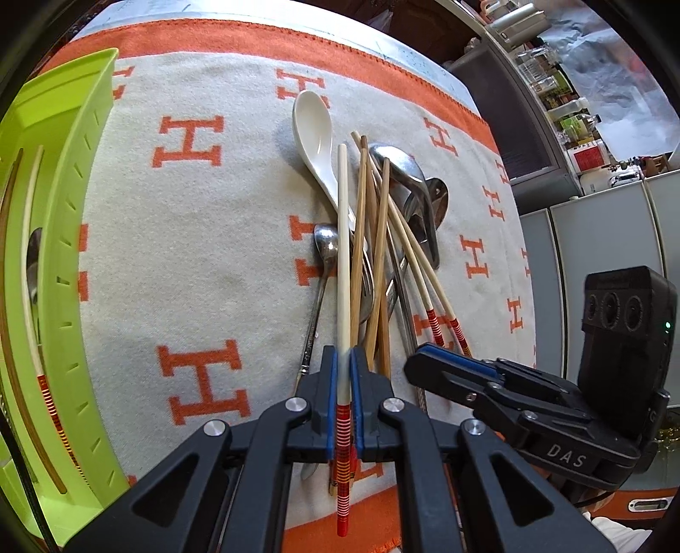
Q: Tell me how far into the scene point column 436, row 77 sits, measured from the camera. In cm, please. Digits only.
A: 31.1
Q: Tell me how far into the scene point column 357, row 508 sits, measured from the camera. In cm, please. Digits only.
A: 15.2
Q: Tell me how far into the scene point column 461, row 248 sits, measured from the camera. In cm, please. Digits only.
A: 24.2
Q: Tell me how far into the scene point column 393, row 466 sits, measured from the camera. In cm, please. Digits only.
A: 17.3
